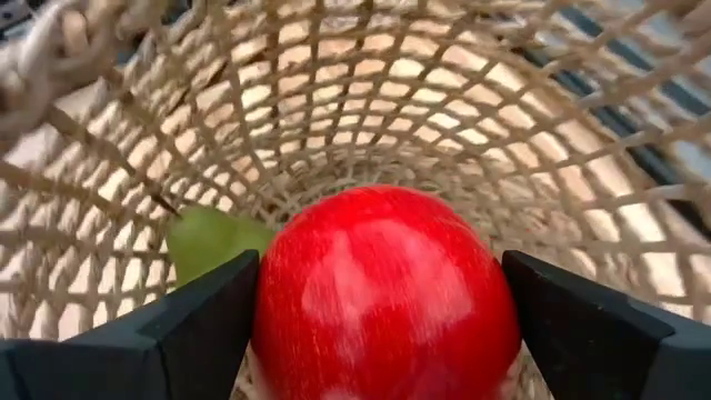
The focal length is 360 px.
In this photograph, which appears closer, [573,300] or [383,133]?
[573,300]

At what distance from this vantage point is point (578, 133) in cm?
20.1

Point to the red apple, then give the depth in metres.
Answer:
(382, 295), 0.079 metres

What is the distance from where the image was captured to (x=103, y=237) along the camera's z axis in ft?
0.658

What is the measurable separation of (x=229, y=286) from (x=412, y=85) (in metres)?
0.209

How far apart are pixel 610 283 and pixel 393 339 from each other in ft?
0.660

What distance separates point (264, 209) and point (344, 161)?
3.23 inches

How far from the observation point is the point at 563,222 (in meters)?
0.235

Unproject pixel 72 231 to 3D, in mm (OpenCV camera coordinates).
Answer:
(-137, 14, 175)

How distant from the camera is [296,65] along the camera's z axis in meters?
0.224

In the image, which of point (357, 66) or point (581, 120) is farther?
point (357, 66)

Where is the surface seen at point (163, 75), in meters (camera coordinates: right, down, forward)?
(-0.085, -0.058, 0.161)

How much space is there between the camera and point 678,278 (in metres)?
0.175

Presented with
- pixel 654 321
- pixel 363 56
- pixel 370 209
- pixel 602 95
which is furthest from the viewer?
pixel 363 56

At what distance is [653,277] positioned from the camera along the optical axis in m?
0.187

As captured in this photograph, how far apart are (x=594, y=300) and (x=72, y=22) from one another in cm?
14.0

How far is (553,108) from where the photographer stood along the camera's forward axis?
20.5 cm

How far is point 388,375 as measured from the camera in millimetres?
75
